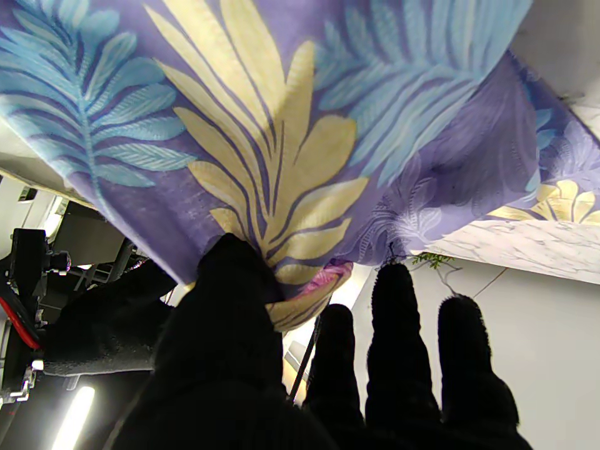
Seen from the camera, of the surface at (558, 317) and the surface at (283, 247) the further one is the surface at (558, 317).
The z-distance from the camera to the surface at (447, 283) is 25.5 inches.
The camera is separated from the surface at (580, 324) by 16.2 inches.
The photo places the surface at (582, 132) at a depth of 5.5 inches.
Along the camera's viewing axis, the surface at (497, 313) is 20.5 inches out.
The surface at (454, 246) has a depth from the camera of 20.4 inches.
